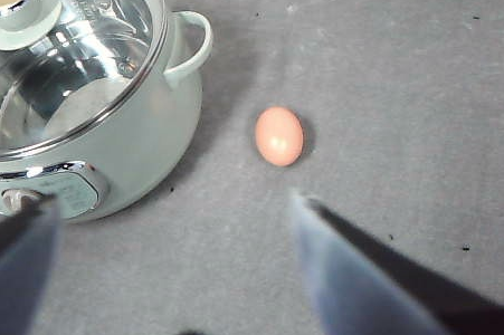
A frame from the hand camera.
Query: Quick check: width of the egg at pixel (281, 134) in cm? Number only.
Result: 4.5
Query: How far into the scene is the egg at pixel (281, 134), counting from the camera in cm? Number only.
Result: 44.3
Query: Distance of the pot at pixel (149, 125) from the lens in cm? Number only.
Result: 41.5
